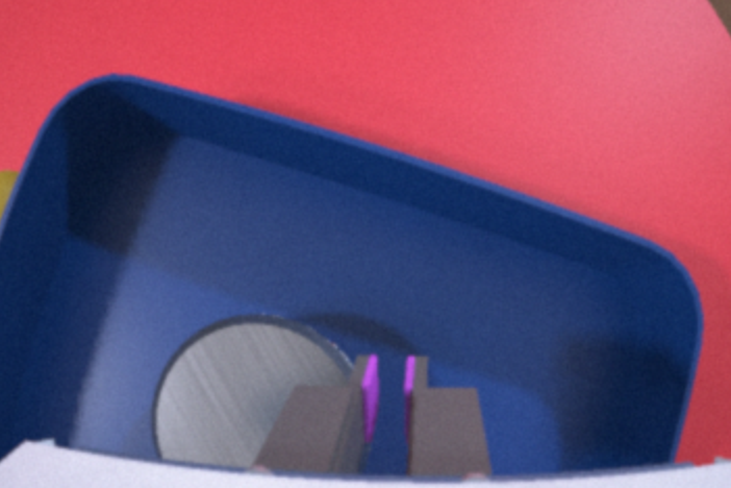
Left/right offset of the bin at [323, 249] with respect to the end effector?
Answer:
Something like 3.6cm to the left.
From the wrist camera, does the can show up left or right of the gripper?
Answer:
Left!
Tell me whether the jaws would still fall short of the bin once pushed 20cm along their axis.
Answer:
no
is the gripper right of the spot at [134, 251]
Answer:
yes
